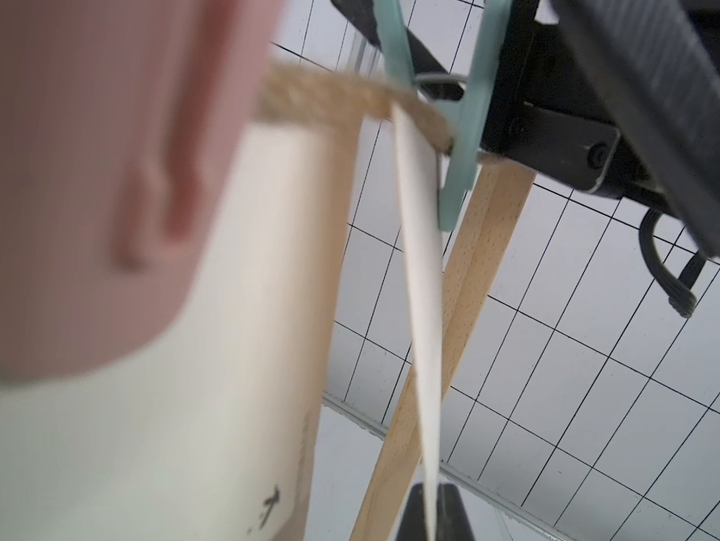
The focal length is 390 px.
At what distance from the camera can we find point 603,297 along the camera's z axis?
46.7 cm

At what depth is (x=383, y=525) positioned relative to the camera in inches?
10.96

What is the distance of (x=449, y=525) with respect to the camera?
0.227ft

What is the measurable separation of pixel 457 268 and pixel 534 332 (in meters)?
0.371

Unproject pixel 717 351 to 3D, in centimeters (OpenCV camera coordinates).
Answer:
(44.7, 9.5, 41.7)

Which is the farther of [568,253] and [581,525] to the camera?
[581,525]

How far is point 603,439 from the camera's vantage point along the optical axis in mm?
505

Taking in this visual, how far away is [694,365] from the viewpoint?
0.432 meters

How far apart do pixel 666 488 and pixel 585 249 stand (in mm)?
343

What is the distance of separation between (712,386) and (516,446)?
277 millimetres

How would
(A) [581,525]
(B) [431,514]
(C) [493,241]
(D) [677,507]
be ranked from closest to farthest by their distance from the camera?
(B) [431,514], (C) [493,241], (D) [677,507], (A) [581,525]

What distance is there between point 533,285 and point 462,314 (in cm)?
34.0

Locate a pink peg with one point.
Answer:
[51,144]

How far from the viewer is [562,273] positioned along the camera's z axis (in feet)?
1.590

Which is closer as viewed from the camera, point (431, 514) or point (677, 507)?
point (431, 514)

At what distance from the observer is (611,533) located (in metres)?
0.527

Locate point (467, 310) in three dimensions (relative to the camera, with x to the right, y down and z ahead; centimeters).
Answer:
(6.4, 2.2, 21.8)

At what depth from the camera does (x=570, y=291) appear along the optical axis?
19.06 inches
